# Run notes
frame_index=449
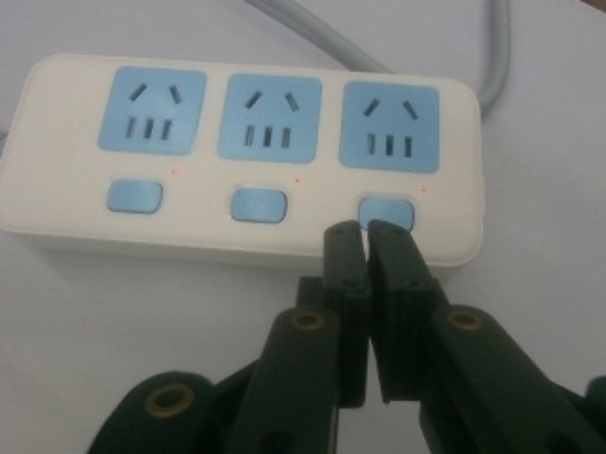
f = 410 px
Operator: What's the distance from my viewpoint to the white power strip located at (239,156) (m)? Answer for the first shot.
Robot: Approximately 0.144 m.
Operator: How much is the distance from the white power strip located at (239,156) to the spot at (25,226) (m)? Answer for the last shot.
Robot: Approximately 0.074 m.
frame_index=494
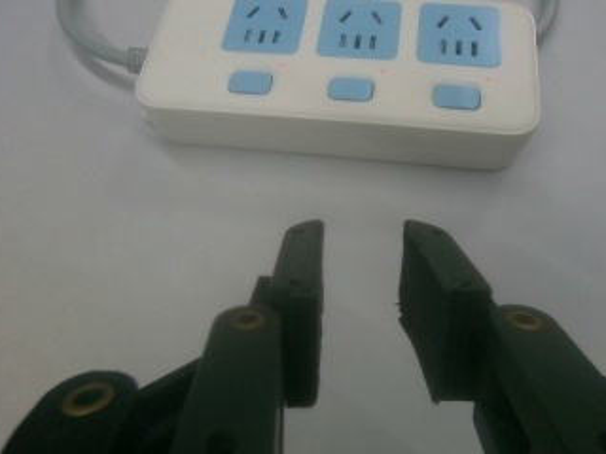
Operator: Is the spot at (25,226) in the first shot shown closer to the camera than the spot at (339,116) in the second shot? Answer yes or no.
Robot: Yes.
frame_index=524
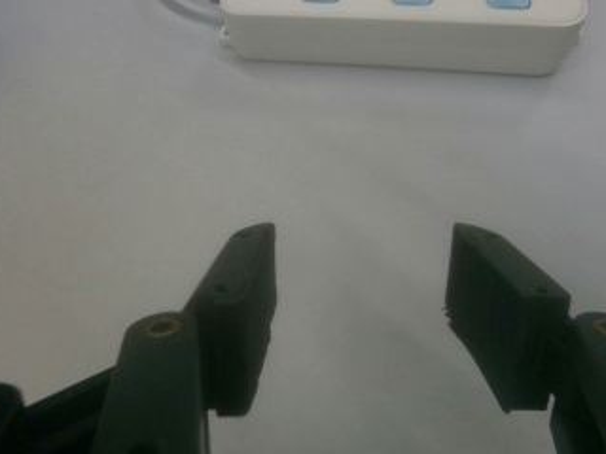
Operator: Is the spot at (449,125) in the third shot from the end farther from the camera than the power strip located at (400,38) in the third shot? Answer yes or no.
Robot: No.
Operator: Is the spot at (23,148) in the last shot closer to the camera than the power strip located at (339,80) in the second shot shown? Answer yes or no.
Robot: No.
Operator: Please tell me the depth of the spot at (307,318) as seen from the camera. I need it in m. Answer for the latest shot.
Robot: Approximately 0.155 m.
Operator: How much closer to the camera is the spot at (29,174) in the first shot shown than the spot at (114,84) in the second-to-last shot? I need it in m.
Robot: 0.075 m.
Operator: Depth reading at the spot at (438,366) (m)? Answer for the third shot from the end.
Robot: Approximately 0.066 m.
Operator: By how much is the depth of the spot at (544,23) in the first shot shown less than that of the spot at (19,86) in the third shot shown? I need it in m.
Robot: 0.047 m.
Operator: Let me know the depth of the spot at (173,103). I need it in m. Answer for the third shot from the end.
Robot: Approximately 0.151 m.
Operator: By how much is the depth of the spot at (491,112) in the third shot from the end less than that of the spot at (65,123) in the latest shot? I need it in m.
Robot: 0.041 m.
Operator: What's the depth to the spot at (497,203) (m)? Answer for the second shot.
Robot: Approximately 0.174 m.
